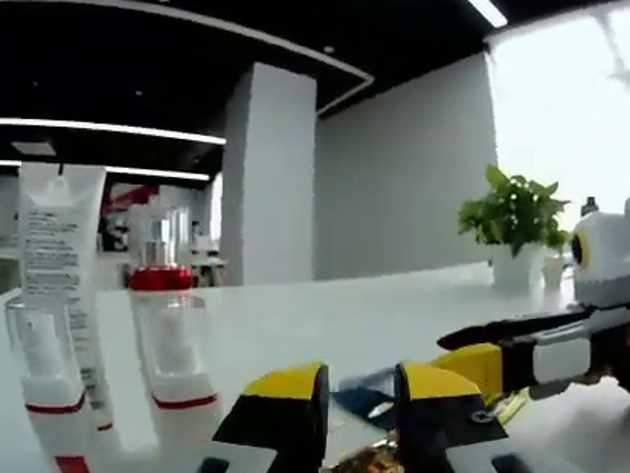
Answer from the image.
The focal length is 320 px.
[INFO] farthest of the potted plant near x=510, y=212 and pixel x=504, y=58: pixel x=504, y=58
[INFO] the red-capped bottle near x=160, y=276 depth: 0.17m
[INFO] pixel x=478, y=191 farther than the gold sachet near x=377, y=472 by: 2.15m
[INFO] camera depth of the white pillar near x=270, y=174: 2.81m
